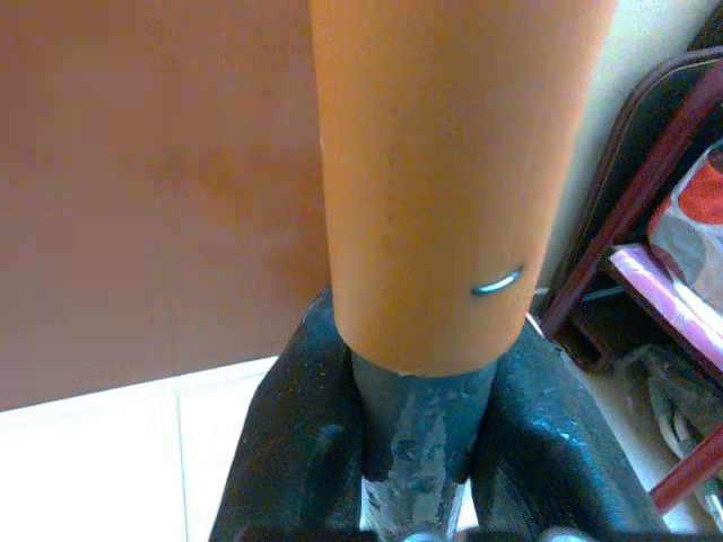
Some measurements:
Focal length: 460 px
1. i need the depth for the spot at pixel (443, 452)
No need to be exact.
The camera is 69mm from the spot at pixel (443, 452).
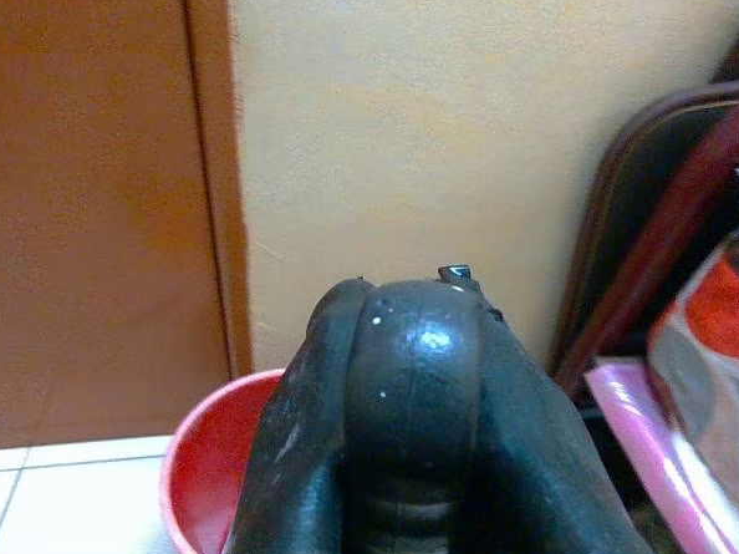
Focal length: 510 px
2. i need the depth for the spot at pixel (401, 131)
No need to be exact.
The camera is 548mm from the spot at pixel (401, 131).
